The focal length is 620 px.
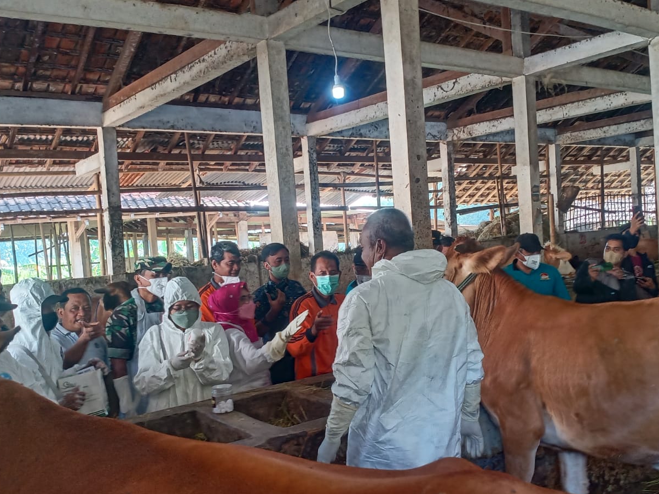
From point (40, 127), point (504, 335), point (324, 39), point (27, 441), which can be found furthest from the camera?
point (40, 127)

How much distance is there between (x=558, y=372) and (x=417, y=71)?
3003 millimetres

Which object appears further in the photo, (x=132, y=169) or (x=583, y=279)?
(x=132, y=169)

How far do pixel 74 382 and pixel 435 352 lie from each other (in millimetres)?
2182

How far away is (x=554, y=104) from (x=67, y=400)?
37.4 feet

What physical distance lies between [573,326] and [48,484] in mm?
3009

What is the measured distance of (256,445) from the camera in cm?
303

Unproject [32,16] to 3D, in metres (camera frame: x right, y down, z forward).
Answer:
(-2.66, -2.07, 5.78)

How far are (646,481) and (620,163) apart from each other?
2107cm

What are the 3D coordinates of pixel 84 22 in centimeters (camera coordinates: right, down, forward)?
(-230, -212, 605)

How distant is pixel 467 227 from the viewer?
2047 centimetres

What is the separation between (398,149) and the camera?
539cm

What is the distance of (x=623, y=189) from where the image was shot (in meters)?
28.8

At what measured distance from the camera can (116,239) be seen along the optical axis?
429 inches

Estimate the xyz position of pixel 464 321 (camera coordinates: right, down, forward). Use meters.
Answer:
(0.64, 0.35, 2.89)

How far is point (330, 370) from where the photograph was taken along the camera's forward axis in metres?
4.79

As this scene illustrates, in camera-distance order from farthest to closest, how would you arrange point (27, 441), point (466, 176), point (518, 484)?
point (466, 176), point (27, 441), point (518, 484)

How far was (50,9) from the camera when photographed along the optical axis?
5.78 metres

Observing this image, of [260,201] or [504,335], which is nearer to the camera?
[504,335]

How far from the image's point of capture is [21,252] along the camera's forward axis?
65.9 ft

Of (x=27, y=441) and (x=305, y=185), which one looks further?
(x=305, y=185)

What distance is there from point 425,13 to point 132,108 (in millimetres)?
4682

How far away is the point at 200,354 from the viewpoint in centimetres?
414
